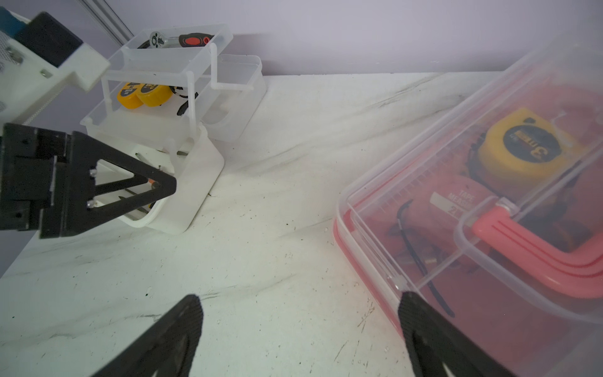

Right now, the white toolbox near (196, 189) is 28.2 centimeters from the gripper tips.
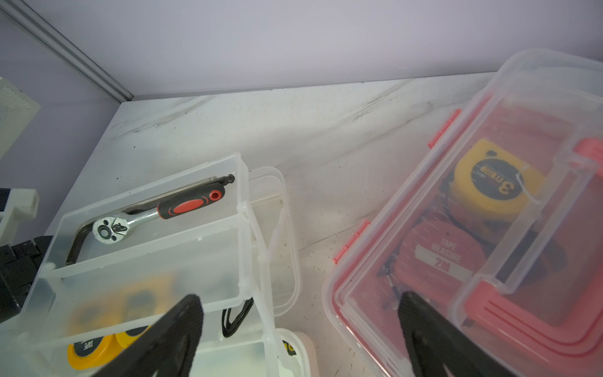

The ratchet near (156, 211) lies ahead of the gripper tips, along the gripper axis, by 14.1 centimeters.
